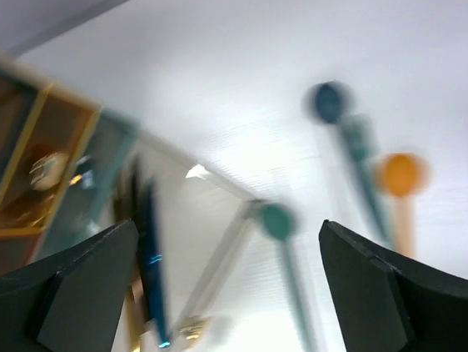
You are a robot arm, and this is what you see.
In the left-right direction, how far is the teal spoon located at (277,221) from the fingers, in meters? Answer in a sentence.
Compared with the fingertips, the teal spoon located at (277,221) sits off to the side by 0.058 m to the right.
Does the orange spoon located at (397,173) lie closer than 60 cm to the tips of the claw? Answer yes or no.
yes
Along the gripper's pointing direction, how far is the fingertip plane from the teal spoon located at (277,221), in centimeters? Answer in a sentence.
For the fingertips to be even with the teal spoon located at (277,221), the arm must advance 13.0 cm.
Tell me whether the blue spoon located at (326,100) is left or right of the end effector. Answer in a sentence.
The side of the gripper that the blue spoon located at (326,100) is on is the right.
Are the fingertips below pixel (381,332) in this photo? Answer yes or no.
No.
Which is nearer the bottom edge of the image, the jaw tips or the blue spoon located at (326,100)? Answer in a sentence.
The jaw tips are closer to the bottom edge than the blue spoon located at (326,100).
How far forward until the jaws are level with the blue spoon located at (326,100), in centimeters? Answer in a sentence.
Moving straight along its axis, the tool tip reaches the level of the blue spoon located at (326,100) after 22.8 cm.
